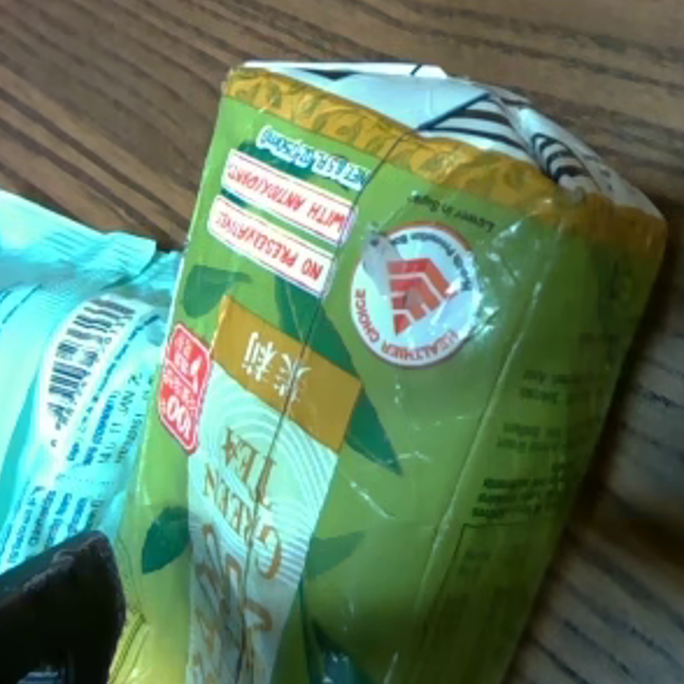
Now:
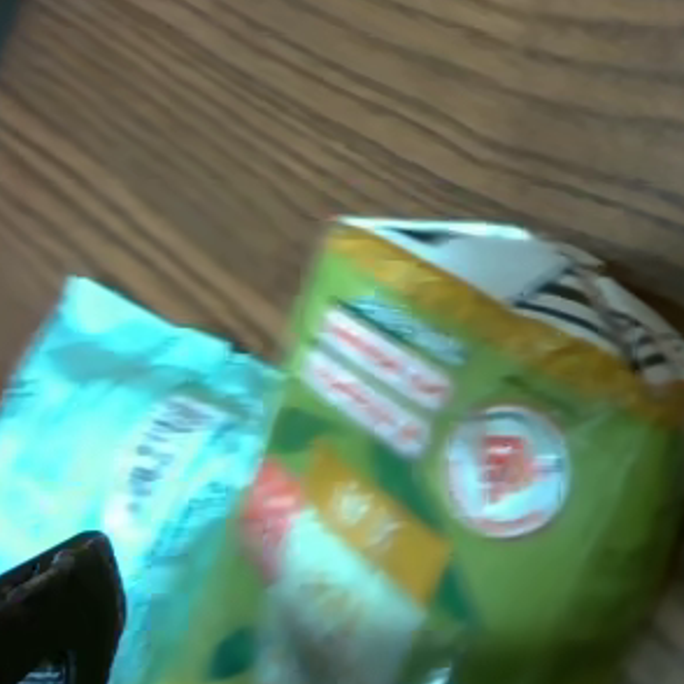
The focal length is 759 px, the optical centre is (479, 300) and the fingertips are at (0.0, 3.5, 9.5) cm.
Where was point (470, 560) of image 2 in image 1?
[381, 392]
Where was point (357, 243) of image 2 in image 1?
[252, 81]
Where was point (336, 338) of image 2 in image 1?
[236, 183]
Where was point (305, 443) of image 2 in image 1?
[211, 301]
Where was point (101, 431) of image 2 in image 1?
[25, 336]
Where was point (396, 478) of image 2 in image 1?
[302, 318]
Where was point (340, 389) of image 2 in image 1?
[243, 235]
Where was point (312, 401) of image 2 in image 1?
[217, 254]
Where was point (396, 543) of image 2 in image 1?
[304, 387]
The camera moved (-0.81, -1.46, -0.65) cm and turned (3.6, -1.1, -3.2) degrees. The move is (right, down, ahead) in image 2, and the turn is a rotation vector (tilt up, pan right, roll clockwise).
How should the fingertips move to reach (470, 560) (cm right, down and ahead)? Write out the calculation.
In image 1: (381, 392)
Lens distortion: small
With the camera's turn undone = (381, 392) rotated by (-3.6, 1.1, 3.2) degrees = (389, 435)
Parallax in y = 435 - 560 = -125 px
Pixels from centre = 435 - 300 = 135 px
Depth = (focal length * move down - pixels from centre * move ahead) / parallax = (759 * (-1.46) - 135 * (-0.65)) / (-125) = (-1108.14 - (-87.75)) / (-125) = -1020.39 / (-125) = 8.2 cm
Right of the camera = (x - centre x) * depth / focal length = (470 - 479) * 8.2 / 759 = -0.1 cm
Down from the camera = (y - centre y) * depth / focal length = (560 - 300) * 8.2 / 759 = 2.8 cm
From the fingertips = (right, down, depth) - fingertips = (-0.1, 2.8, 8.2) - (0.0, 3.5, 9.5) = (-0.1, -0.7, -1.3) cm
Would the fingertips close on that exact spot? maybe
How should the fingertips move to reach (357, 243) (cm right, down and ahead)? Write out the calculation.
In image 1: (252, 81)
Lens distortion: small
With the camera's turn undone = (252, 81) rotated by (-3.6, 1.1, 3.2) degrees = (282, 121)
Parallax in y = 121 - 243 = -122 px
Pixels from centre = 121 - 300 = -179 px
Depth = (focal length * move down - pixels from centre * move ahead) / parallax = (759 * (-1.46) - (-179) * (-0.65)) / (-122) = (-1108.14 - 116.35) / (-122) = -1224.49 / (-122) = 10.0 cm
Right of the camera = (x - centre x) * depth / focal length = (357 - 479) * 10.0 / 759 = -1.6 cm
Down from the camera = (y - centre y) * depth / focal length = (243 - 300) * 10.0 / 759 = -0.8 cm
From the fingertips = (right, down, depth) - fingertips = (-1.6, -0.8, 10.0) - (0.0, 3.5, 9.5) = (-1.6, -4.3, 0.5) cm
Would the fingertips close on that exact spot? no
